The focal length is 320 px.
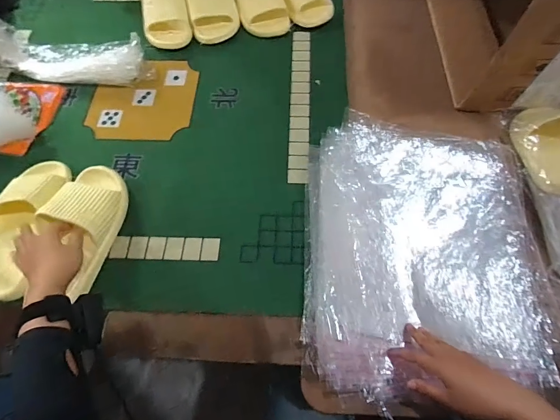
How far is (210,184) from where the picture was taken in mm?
596

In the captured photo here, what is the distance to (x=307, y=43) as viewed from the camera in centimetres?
71.7

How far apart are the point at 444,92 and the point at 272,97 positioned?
0.36 metres

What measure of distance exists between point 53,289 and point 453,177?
61.7 centimetres

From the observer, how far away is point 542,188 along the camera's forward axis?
0.51 metres

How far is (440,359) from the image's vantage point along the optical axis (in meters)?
0.41

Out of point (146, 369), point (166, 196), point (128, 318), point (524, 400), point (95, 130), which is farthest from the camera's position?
point (146, 369)

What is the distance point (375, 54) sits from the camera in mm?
751

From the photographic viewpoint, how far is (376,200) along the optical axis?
534 mm

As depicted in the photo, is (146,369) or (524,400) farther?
(146,369)

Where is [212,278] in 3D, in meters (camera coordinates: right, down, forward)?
(-0.109, 0.112, 0.531)

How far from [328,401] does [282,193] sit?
0.33m

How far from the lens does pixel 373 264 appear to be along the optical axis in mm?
507

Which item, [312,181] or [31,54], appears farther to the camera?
[31,54]

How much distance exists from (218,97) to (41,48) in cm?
41.5

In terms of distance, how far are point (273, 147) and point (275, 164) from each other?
35 millimetres

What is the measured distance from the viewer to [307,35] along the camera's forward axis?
0.72 m

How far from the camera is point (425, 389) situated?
39.8 centimetres

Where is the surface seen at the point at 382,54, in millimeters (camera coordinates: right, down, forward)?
(238, -358, 743)

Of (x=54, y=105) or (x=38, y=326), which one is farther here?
(x=54, y=105)

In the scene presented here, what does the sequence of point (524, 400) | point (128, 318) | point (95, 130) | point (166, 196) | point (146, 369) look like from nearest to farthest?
point (524, 400) → point (128, 318) → point (166, 196) → point (95, 130) → point (146, 369)

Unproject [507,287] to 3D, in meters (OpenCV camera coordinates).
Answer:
(0.345, 0.117, 0.470)

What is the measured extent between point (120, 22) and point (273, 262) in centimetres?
69.6
